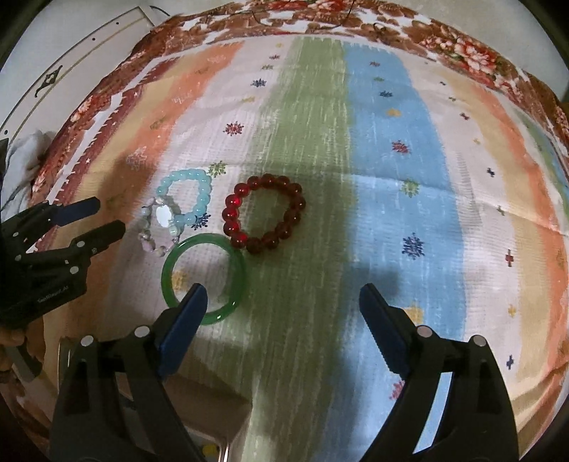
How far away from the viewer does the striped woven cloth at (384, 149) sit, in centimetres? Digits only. 20.4
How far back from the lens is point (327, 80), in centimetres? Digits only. 26.5
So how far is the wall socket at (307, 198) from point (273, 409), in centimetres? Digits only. not found
